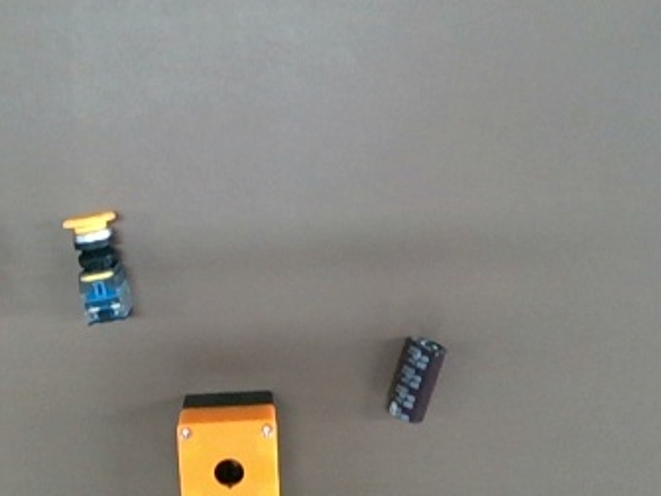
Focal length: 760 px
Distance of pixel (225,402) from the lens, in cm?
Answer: 59.2 centimeters
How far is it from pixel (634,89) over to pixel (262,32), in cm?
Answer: 28.6 centimeters
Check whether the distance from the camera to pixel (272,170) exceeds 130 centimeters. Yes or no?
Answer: no
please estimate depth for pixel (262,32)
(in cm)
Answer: 55.8 centimeters
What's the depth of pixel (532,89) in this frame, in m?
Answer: 0.588 meters
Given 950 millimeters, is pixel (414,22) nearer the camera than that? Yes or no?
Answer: yes
